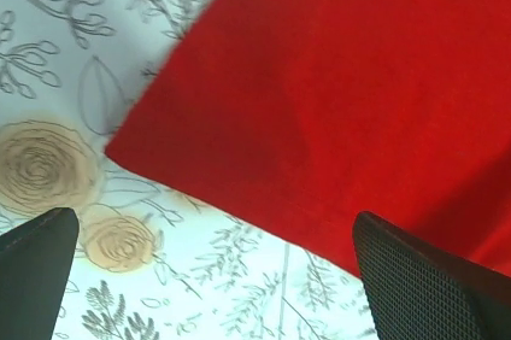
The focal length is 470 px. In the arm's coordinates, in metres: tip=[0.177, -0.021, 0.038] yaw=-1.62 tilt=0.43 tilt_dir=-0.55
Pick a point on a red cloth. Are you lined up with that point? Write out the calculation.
Red cloth: pixel (399, 60)
Going straight down, the gripper lands at: (196, 183)
Error right in the picture ≈ 0.068 m
Error up in the picture ≈ 0.042 m
Picture right, in the arm's axes = (cos(yaw), sin(yaw)) = (cos(-1.62), sin(-1.62)) = (-0.049, -0.999)
Picture up, in the arm's axes = (-sin(yaw), cos(yaw)) = (0.999, -0.049)
Move = error right × picture right + error up × picture up = 0.068 × (-0.049, -0.999) + 0.042 × (0.999, -0.049) = (0.039, -0.070) m
Goal = tip + move = (0.177, -0.021) + (0.039, -0.070) = (0.216, -0.091) m
Length of the move = √(0.039² + (-0.070)²) = 0.080 m
Lined up (within 0.02 m)? 0.080 ≥ 0.02, so no
